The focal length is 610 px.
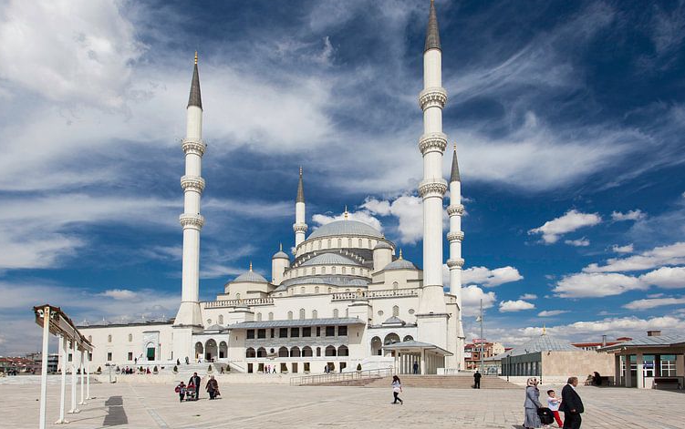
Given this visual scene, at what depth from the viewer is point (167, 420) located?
16.0m

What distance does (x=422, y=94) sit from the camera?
177 ft

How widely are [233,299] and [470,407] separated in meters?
50.1

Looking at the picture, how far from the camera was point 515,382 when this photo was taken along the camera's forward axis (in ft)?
121

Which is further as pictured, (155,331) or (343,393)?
(155,331)

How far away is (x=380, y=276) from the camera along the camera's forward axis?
62.7m

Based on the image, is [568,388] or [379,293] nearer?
[568,388]

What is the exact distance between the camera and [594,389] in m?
32.2

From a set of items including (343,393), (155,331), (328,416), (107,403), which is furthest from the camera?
(155,331)

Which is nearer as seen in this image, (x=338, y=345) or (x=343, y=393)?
(x=343, y=393)

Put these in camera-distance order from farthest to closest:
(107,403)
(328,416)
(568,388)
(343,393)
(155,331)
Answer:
(155,331)
(343,393)
(107,403)
(328,416)
(568,388)

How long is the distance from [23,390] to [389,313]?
103 feet

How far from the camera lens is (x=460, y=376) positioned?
3739cm

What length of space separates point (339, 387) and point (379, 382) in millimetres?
3282

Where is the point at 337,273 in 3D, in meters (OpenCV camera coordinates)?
(-0.50, 6.39, 66.03)

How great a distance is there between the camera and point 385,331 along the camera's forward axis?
53.6 meters

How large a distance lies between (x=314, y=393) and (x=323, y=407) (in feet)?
27.0

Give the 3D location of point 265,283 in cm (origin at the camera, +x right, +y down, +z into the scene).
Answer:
(-858, 777, 6855)

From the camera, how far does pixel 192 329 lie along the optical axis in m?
59.0

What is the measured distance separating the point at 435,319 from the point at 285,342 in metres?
15.5

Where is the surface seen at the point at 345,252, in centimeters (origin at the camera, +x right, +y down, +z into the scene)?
(32, 451, 7209)

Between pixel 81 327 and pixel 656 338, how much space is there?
60.2m

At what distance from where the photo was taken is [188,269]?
192 ft
